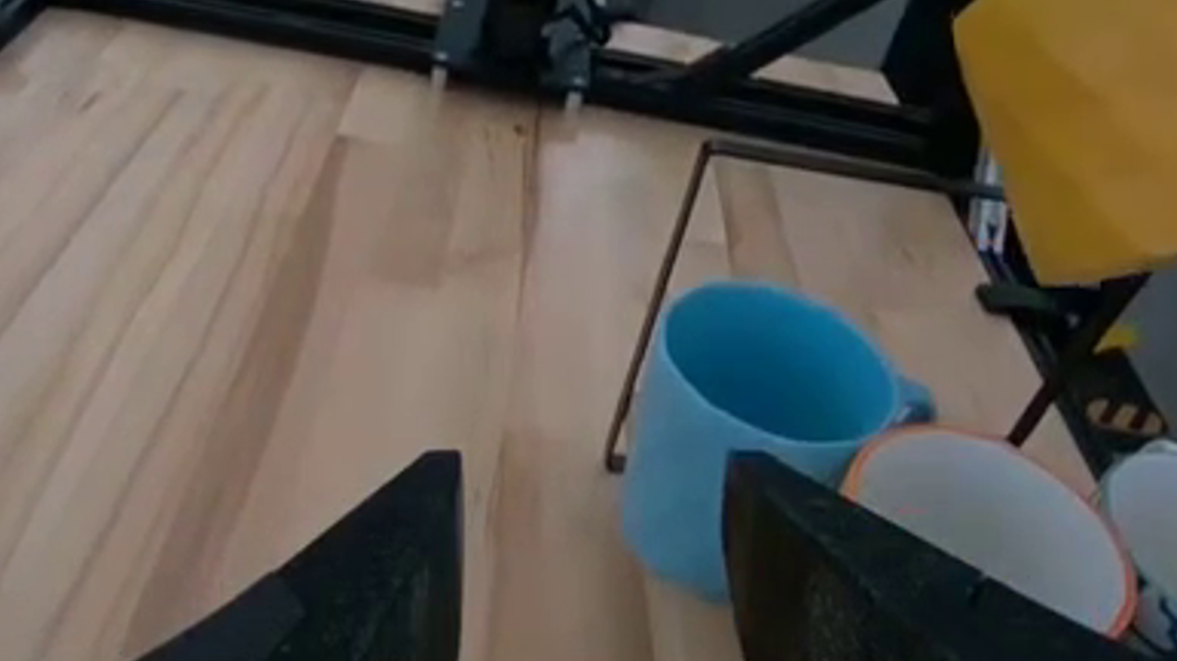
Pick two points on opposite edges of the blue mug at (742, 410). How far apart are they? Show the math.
Actual size ≈ 11.4 cm
Opposite edges: (625, 513), (845, 322)
Size in pixels = √((845 − 625)² + (513 − 322)²) = 291 px
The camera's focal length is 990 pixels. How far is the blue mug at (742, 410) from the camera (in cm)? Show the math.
Distance = focal length × actual size ÷ size in pixels = 990 × 11.4 ÷ 291 = 38.8 cm
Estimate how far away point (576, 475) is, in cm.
49.3
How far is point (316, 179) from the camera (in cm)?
65.1
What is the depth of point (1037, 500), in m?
0.317
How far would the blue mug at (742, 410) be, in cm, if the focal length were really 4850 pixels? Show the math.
Distance = focal length × actual size ÷ size in pixels = 4850 × 11.4 ÷ 291 = 190.0 cm
